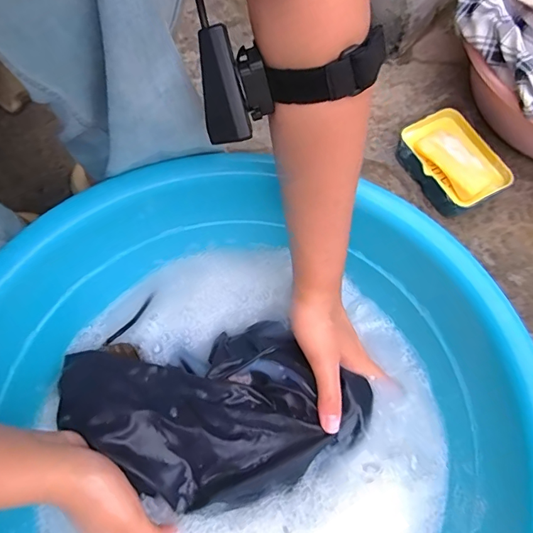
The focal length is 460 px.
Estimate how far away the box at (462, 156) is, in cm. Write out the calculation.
Opposite edges: (417, 120), (480, 202)
Physical size ≈ 13.4 cm
Size in the image = sqrt((480 - 417)^2 + (202 - 120)^2) = 103 px
Distance = focal length * physical size / size in the image = 460 * 13.4 / 103 = 59.8 cm
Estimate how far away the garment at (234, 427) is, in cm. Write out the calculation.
Opposite edges: (59, 429), (365, 378)
Physical size ≈ 26.9 cm
Size in the image = sqrt((365 - 59)^2 + (429 - 378)^2) = 310 px
Distance = focal length * physical size / size in the image = 460 * 26.9 / 310 = 39.9 cm
